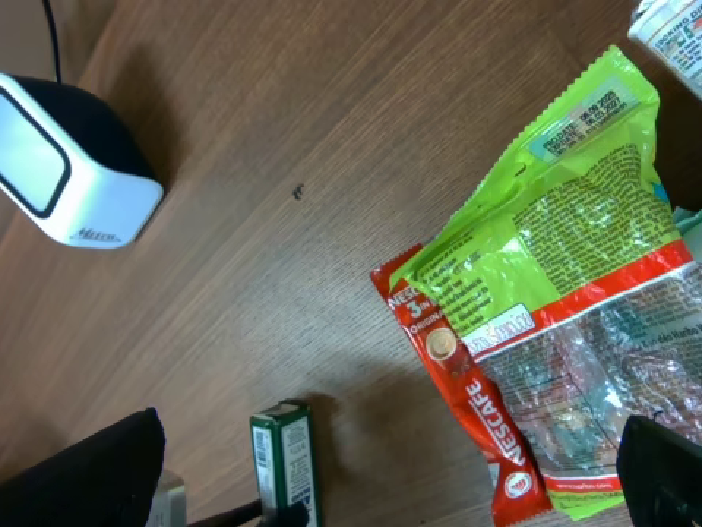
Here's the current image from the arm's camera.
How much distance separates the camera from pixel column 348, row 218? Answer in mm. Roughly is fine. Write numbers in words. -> Two hundred ninety-eight millimetres
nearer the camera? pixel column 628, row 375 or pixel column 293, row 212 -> Pixel column 628, row 375
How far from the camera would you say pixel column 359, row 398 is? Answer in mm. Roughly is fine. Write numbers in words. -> Three hundred seven millimetres
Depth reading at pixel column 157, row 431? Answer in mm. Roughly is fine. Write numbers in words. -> Ninety-seven millimetres
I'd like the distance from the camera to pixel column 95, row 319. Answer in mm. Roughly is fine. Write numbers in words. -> Four hundred eighty-five millimetres
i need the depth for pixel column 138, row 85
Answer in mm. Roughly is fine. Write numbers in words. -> Four hundred eight millimetres
